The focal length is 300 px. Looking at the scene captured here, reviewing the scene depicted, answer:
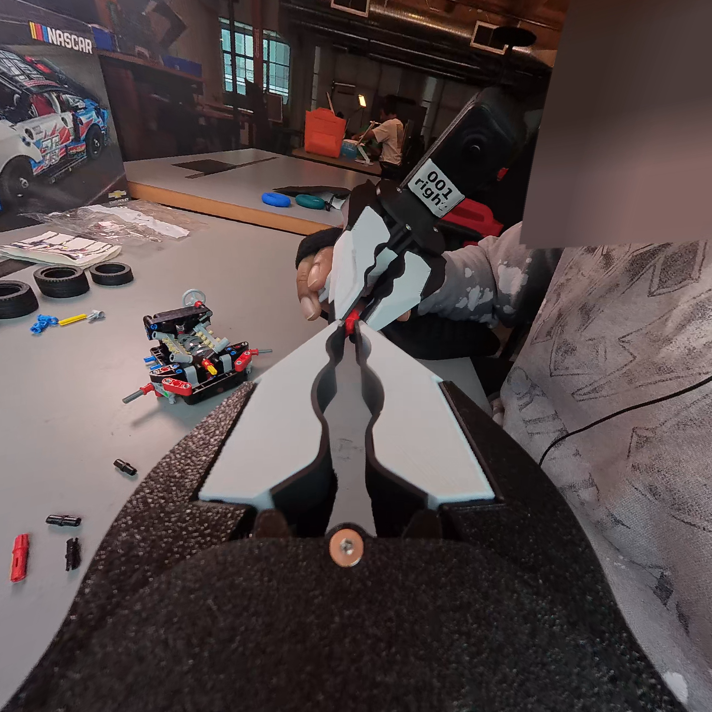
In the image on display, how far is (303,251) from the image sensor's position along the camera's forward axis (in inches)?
9.63

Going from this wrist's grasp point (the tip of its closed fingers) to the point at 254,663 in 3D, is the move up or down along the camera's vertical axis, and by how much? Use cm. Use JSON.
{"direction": "down", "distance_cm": 5.5}

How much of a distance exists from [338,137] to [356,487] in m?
2.90

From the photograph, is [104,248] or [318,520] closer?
[318,520]

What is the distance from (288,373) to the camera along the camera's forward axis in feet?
0.33

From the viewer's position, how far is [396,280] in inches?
7.41

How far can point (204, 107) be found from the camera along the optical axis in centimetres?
333.6

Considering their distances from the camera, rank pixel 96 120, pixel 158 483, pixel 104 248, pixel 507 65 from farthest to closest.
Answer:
pixel 507 65 → pixel 96 120 → pixel 104 248 → pixel 158 483

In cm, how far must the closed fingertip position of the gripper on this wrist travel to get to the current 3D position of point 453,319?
31.7

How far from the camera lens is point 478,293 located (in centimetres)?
40.3

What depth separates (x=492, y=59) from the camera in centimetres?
468.7

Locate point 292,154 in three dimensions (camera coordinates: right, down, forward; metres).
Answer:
(-0.503, -1.583, 2.347)

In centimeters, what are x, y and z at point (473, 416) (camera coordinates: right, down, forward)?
(3.3, 1.7, 8.4)

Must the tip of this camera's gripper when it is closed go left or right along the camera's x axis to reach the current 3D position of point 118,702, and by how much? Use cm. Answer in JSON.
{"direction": "left", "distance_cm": 2.9}

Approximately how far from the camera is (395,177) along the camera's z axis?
317.5cm

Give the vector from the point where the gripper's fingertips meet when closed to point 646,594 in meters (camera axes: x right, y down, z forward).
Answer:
(0.156, 0.142, 0.007)

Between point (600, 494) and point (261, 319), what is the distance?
1.195 feet

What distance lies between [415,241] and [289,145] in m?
3.79

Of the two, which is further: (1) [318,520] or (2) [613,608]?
(1) [318,520]

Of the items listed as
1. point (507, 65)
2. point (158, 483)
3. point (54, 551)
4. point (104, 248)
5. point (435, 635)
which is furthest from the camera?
point (507, 65)

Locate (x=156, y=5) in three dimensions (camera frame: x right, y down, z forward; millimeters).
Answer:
(-1532, -2690, 2291)

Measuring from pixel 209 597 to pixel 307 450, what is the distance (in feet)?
0.11

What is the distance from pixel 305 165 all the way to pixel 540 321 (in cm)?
145.9

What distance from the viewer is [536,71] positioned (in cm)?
461.6

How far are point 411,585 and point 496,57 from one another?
22.743 ft

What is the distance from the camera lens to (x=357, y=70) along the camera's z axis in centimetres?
487.7

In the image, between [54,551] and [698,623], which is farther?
[54,551]
